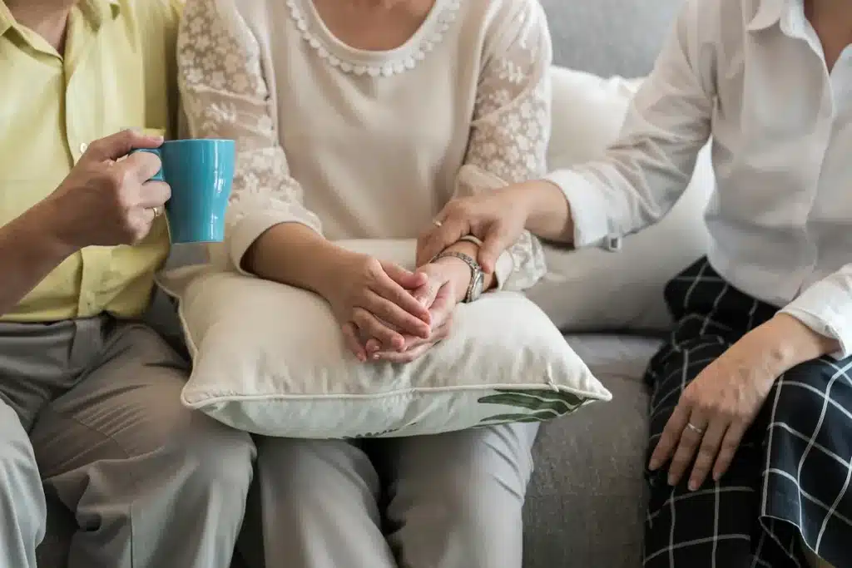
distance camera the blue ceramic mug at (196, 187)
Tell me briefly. Looks like 135 centimetres.
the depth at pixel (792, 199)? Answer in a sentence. It's 158 centimetres away.
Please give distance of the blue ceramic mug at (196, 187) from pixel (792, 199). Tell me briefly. approx 70 centimetres
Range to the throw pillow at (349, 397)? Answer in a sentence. It's about 135 centimetres away.
